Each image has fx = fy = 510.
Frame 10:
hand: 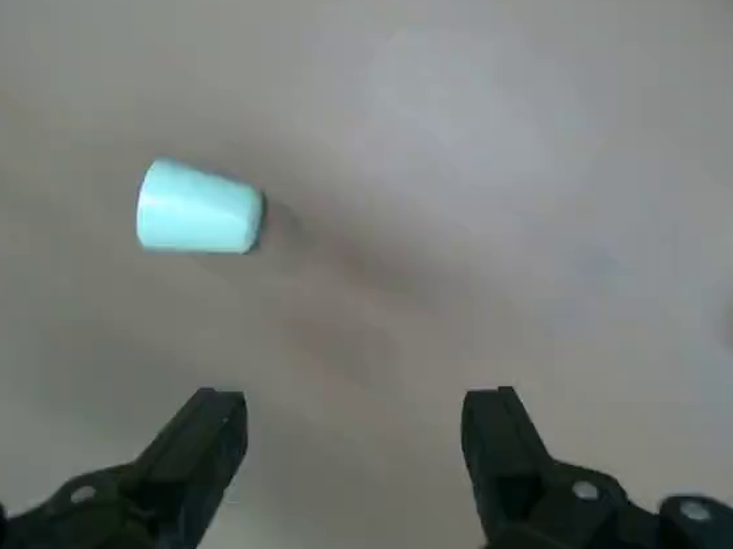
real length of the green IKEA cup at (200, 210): 10 cm
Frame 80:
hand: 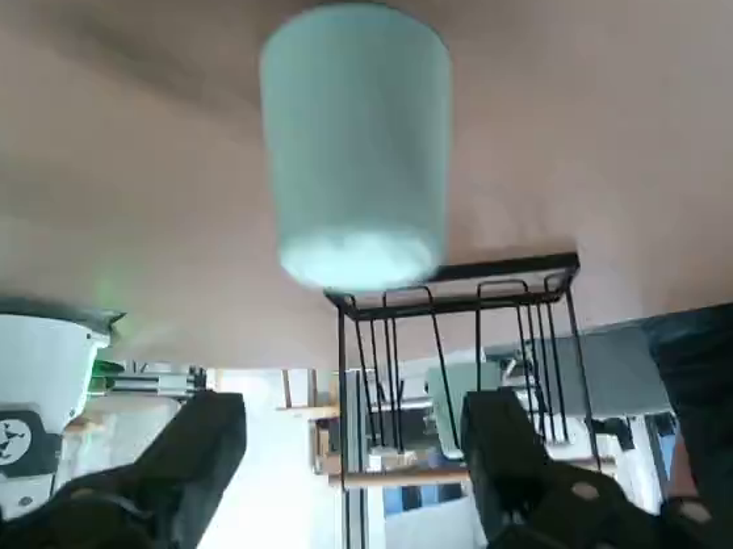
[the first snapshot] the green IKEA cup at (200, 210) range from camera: 41 cm
